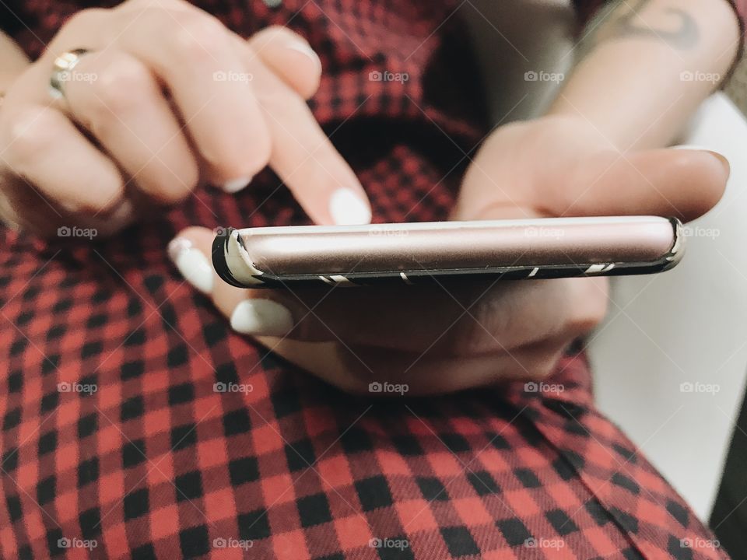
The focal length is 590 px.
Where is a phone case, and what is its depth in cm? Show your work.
Location: (454, 251)
Edge pixels: (212, 259), (683, 247)
Size in pixels = √((683 − 212)² + (259 − 247)²) = 471 px
Real size ≈ 7.4 cm
Distance from the camera = focal length × real size ÷ size in pixels = 590 × 7.4 ÷ 471 = 9.3 cm
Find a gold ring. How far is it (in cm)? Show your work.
Location: (64, 71)
Edge pixels: (51, 95), (75, 49)
Size in pixels = √((75 − 51)² + (95 − 49)²) = 52 px
Real size ≈ 1.2 cm
Distance from the camera = focal length × real size ÷ size in pixels = 590 × 1.2 ÷ 52 = 13.6 cm
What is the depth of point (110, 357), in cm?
15.9
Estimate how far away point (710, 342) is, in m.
0.154
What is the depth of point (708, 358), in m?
0.154
